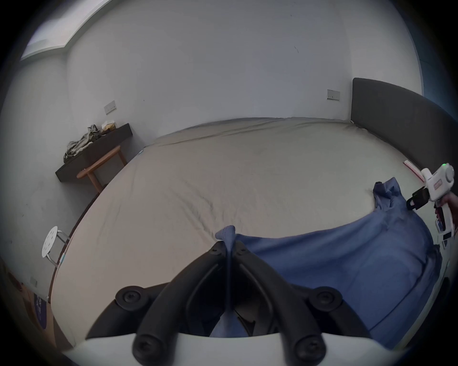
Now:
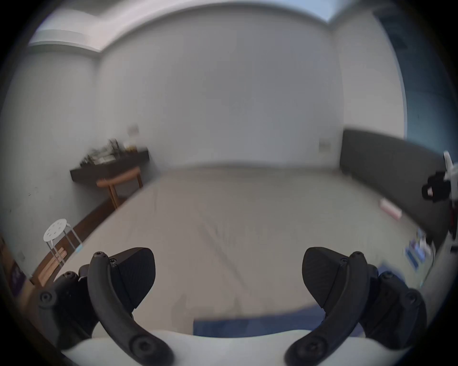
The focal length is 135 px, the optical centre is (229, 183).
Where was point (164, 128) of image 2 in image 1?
[143, 95]
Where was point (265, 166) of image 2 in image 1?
[268, 119]
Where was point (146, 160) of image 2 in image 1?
[128, 137]
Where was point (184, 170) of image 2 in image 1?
[171, 137]
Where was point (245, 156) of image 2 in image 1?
[242, 110]
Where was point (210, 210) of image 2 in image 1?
[202, 179]
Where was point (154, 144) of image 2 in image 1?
[135, 117]
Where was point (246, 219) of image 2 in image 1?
[255, 184]
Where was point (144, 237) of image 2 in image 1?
[117, 232]
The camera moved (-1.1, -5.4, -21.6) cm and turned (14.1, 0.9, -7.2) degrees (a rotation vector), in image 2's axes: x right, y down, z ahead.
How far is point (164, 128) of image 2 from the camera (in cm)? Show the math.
Match in image 1: (143, 95)
Lens distortion: too large to triangulate
Estimated depth ≈ 125.7 cm
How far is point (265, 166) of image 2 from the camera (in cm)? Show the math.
Match in image 1: (268, 119)
Lens distortion: too large to triangulate
Estimated depth ≈ 138.3 cm
